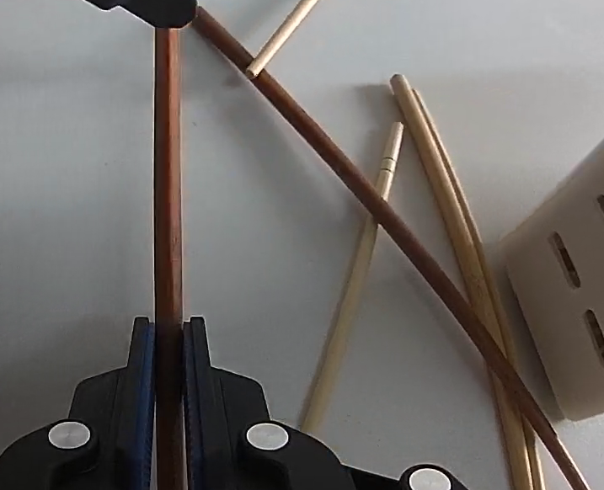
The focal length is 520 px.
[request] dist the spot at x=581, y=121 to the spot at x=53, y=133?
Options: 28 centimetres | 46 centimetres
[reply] 28 centimetres
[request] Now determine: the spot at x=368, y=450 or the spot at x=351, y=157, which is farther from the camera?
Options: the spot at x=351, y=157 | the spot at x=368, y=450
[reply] the spot at x=351, y=157
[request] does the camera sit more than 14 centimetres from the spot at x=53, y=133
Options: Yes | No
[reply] Yes
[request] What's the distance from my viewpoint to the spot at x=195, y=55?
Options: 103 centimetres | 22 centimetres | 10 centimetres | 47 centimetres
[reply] 22 centimetres
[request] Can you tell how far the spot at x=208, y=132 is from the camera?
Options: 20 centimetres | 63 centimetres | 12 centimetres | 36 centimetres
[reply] 20 centimetres
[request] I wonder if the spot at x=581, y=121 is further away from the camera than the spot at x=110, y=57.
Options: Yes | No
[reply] Yes
